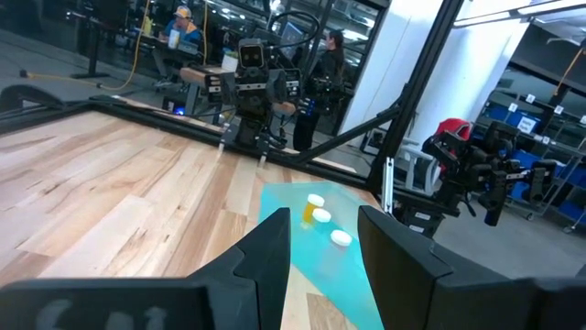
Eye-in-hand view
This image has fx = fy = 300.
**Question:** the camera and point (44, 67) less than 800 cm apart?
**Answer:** yes

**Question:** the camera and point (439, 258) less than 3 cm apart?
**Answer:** no

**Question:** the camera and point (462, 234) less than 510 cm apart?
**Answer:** yes

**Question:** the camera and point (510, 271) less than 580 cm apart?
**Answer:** yes

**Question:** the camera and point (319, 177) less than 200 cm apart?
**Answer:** yes

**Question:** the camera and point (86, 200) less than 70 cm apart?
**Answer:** yes

